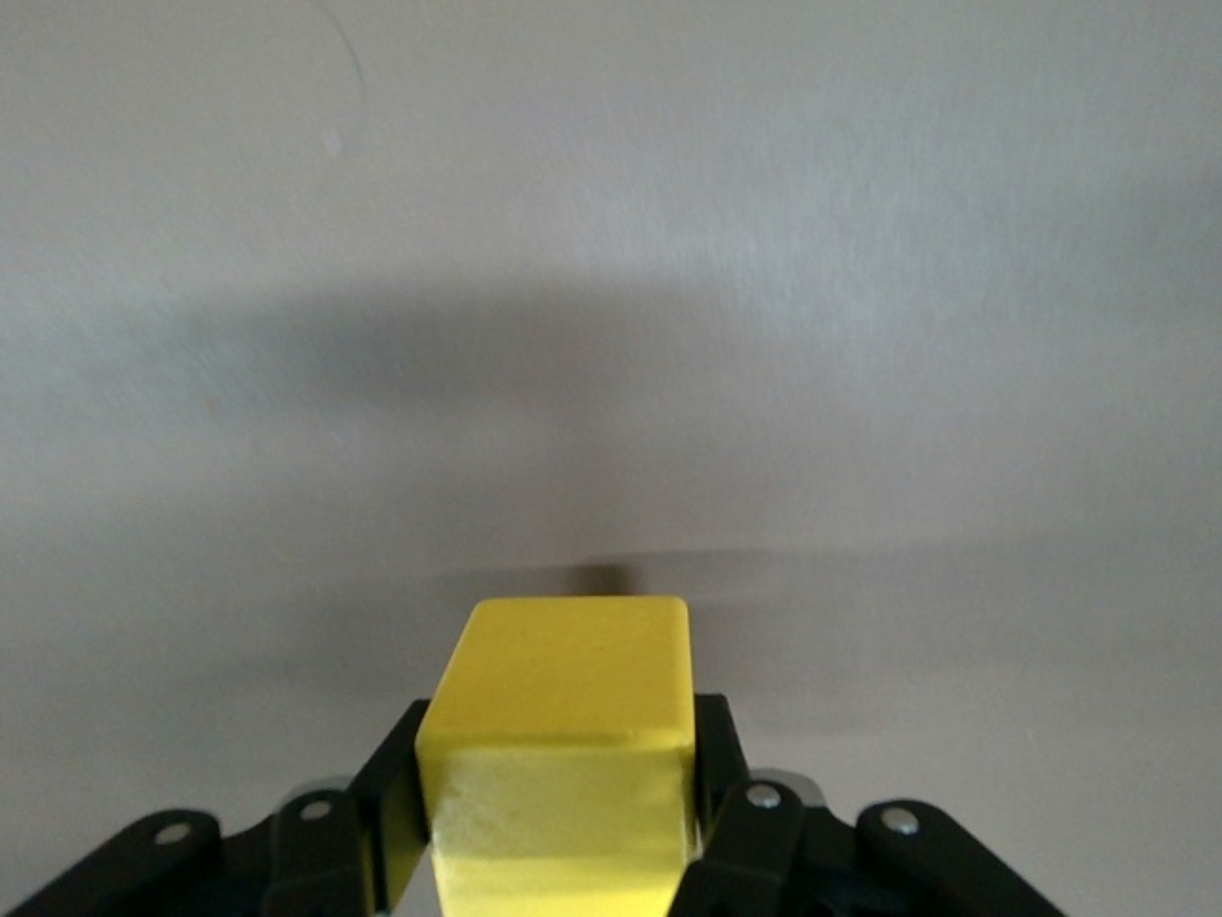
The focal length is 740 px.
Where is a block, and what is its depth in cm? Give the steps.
Position in the image: (558, 730)
Edges: (419, 756), (694, 756)
Apparent size = 694 - 419 = 275 px
Actual size ≈ 4.8 cm
Distance from the camera = focal length × actual size / apparent size = 740 × 4.8 / 275 = 12.9 cm
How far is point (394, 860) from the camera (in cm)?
12.2
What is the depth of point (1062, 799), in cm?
21.2
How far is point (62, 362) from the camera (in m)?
0.196
